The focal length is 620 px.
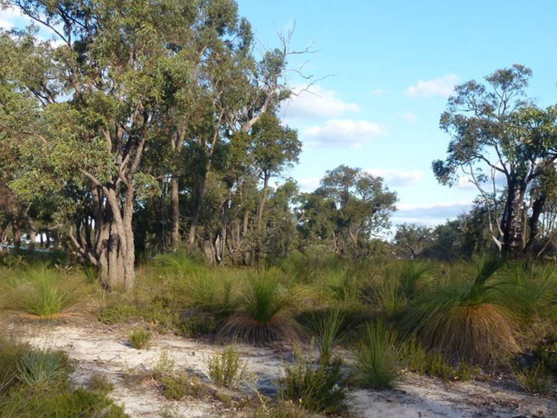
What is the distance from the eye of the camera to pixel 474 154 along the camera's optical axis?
81.3 feet

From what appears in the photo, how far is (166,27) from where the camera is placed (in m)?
14.3

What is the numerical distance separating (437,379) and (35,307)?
22.0ft

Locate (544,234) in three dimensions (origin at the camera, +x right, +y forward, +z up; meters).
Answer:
(10.54, 24.08, -1.00)

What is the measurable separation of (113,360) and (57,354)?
1.56 meters

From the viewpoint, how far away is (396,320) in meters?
8.64

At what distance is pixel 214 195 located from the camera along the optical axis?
2442 centimetres

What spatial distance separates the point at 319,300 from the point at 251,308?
1813mm

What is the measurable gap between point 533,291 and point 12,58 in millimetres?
11479

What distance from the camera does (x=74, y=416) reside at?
428 cm

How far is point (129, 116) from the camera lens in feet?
45.3

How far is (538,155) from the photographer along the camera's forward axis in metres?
8.83

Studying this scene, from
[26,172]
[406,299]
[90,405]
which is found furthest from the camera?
[26,172]

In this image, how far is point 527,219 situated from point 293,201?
42.6ft

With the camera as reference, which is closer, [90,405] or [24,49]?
[90,405]

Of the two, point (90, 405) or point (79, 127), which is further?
point (79, 127)

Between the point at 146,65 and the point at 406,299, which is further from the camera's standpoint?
the point at 146,65

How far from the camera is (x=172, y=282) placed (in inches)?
495

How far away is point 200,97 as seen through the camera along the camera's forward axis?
16.2m

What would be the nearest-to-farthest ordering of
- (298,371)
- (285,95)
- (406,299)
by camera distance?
(298,371), (406,299), (285,95)

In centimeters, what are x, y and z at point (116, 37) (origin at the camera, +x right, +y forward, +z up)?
(-337, 1327, 357)

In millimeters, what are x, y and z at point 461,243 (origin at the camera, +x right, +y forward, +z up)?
(10151, 33771, -1930)

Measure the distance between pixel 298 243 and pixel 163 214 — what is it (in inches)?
534
